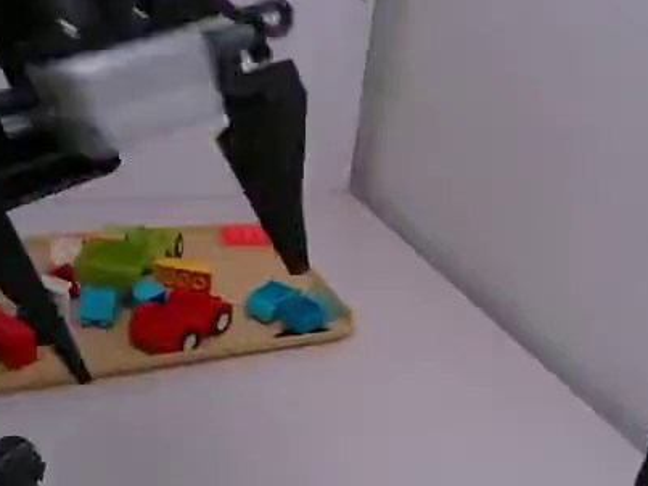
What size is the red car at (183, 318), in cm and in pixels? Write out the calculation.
Actual size ≈ 9.6 cm
Opposite edges: (130, 325), (232, 313)
Apparent size = √((232 - 130)² + (325 - 313)²) = 103 px
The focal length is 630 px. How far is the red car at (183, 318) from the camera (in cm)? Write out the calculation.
Distance = focal length · actual size / apparent size = 630 · 9.6 / 103 = 58.7 cm
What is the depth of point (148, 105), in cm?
16.7
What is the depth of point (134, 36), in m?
0.17
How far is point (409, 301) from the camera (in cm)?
72.6
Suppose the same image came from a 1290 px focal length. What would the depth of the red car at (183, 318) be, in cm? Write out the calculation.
Distance = focal length · actual size / apparent size = 1290 · 9.6 / 103 = 120.2 cm
